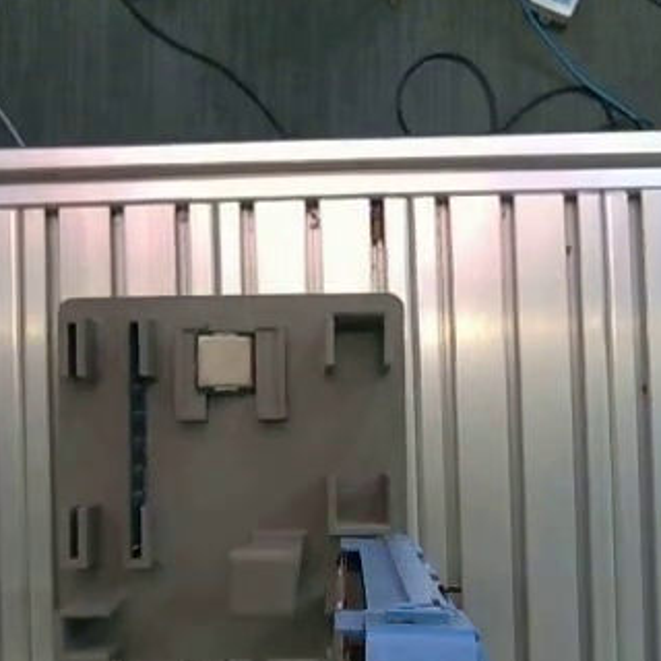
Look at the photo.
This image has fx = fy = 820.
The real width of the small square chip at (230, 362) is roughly 3.2 centimeters.
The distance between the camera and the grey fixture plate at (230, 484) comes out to 48.9 centimeters.
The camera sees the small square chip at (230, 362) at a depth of 48.3 centimeters.
